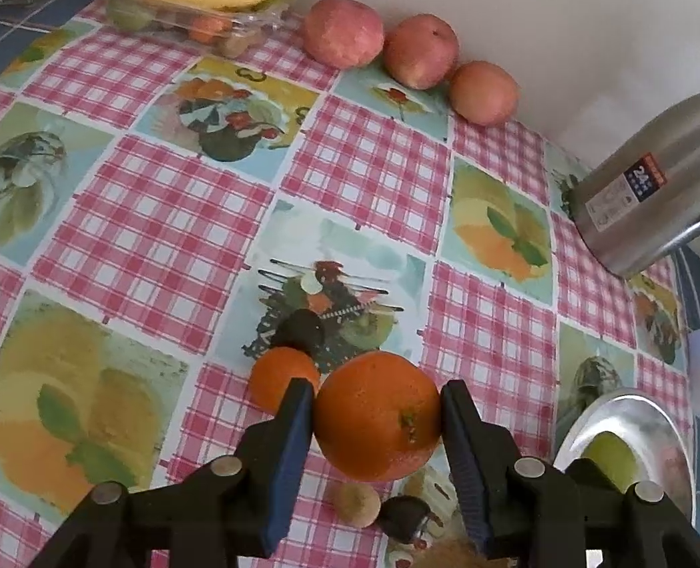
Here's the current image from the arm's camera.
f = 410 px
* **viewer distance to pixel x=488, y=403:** 10 inches
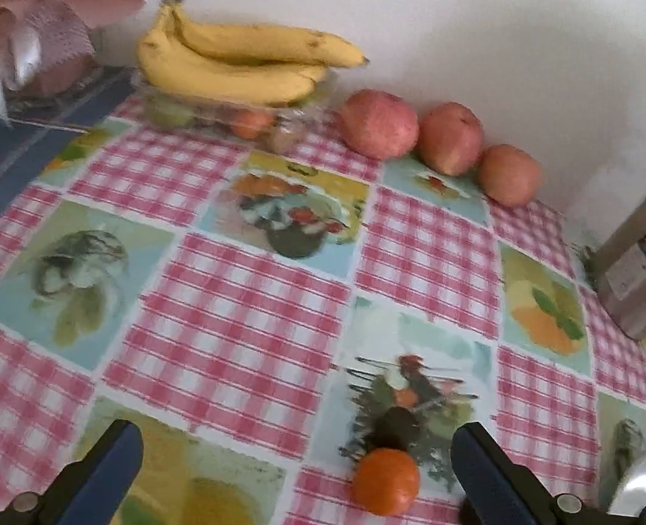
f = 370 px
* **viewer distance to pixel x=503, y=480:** 3 inches
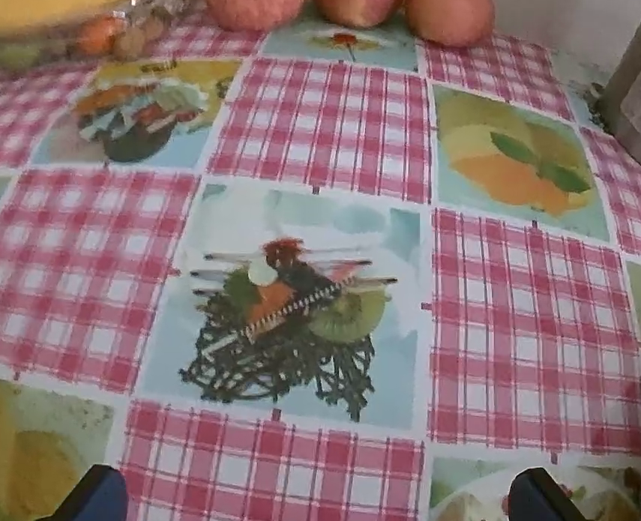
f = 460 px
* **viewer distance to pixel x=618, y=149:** 12 inches
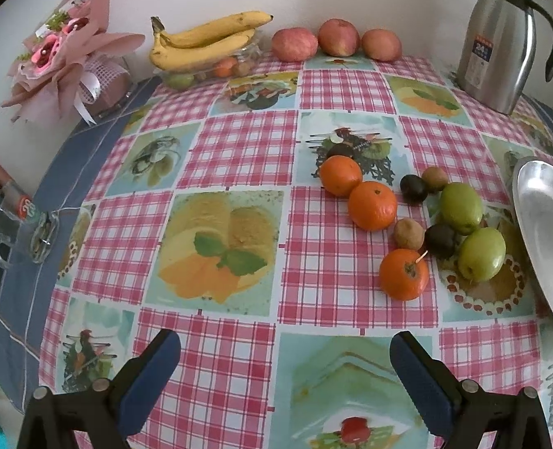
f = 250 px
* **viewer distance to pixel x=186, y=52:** 13 inches
